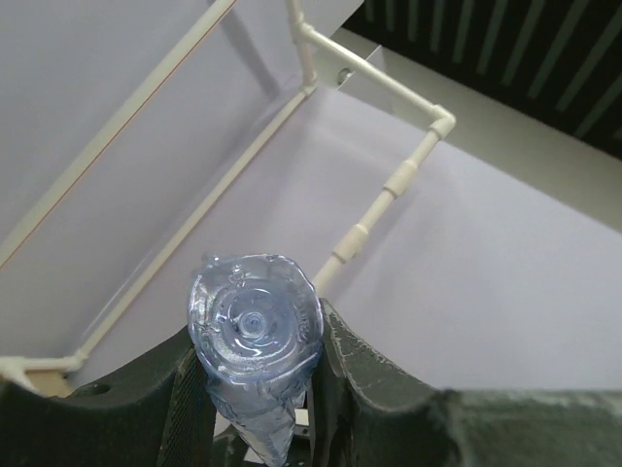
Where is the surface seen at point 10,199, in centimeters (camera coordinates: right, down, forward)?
(-50.1, -5.6, 67.0)

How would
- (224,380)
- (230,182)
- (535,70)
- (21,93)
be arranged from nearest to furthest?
1. (224,380)
2. (21,93)
3. (230,182)
4. (535,70)

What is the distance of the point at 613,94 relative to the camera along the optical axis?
147.4 centimetres

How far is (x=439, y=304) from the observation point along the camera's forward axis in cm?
82.3

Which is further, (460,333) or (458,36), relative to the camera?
(458,36)

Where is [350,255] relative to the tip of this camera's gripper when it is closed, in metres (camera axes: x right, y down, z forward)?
(0.080, 0.012, 0.569)

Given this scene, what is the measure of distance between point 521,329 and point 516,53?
1.23 m

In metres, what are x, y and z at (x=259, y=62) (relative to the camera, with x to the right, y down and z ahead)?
(-0.117, -0.380, 0.929)

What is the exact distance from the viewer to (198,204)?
1.02 m

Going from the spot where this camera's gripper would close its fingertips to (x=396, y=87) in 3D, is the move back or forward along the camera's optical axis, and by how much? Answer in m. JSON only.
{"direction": "forward", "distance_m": 0.570}

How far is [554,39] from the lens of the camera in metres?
1.45

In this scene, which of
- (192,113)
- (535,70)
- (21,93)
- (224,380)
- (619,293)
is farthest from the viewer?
(535,70)

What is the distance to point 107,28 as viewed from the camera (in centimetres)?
64.7

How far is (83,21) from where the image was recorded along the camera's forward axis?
614mm

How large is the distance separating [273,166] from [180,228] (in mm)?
270

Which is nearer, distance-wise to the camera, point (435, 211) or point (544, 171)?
point (435, 211)

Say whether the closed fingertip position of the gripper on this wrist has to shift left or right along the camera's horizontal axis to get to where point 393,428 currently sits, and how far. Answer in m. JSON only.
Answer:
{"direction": "right", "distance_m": 0.023}

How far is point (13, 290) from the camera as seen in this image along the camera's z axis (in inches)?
29.90

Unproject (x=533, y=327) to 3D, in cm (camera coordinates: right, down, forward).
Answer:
(40.2, 17.0, 77.4)

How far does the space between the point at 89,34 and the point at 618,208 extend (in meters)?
1.83

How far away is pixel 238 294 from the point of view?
11.3 cm

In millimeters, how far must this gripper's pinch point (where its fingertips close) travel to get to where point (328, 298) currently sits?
739

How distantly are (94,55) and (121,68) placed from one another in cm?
5.4

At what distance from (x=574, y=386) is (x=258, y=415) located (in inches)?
31.62

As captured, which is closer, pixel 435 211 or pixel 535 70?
pixel 435 211

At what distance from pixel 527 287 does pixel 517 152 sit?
1.17 metres

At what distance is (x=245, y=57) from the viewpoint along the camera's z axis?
0.89 metres
